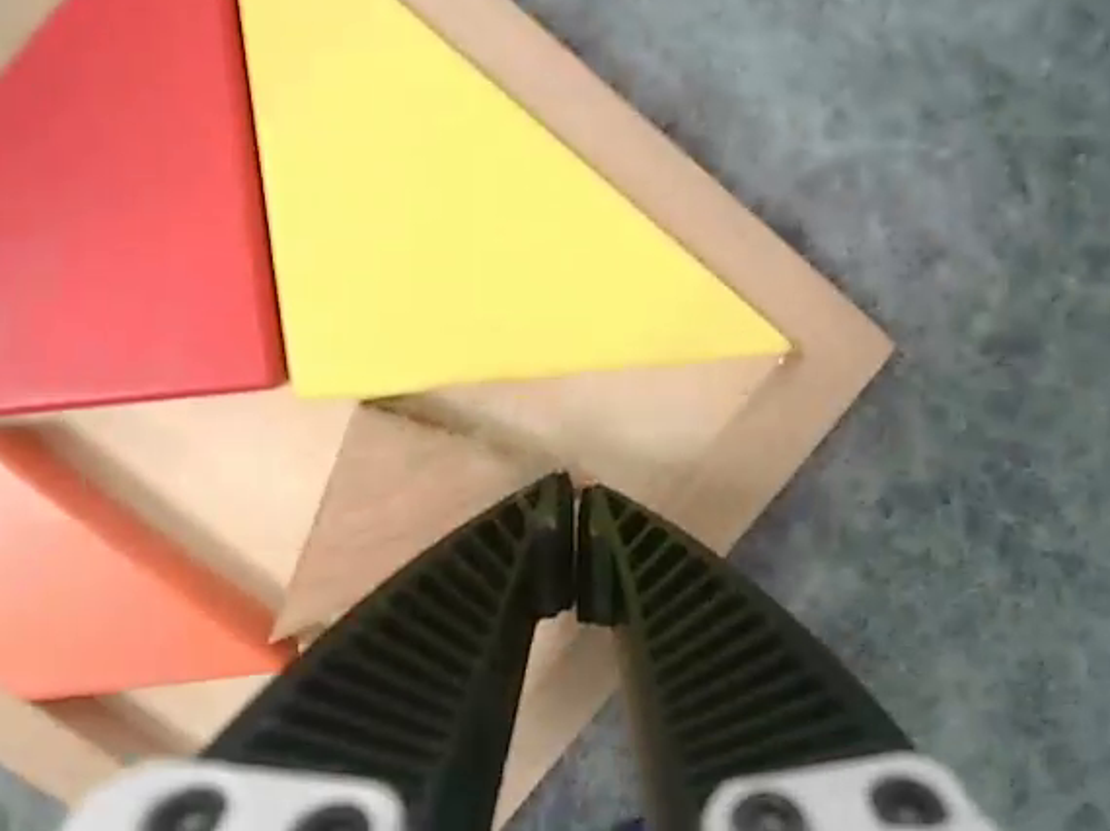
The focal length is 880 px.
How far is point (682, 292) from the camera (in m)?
0.120
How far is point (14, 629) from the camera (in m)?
0.113
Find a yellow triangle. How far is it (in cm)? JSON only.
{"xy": [452, 248], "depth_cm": 11.5}
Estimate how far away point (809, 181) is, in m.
0.130
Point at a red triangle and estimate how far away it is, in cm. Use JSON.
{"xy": [137, 277], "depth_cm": 10.9}
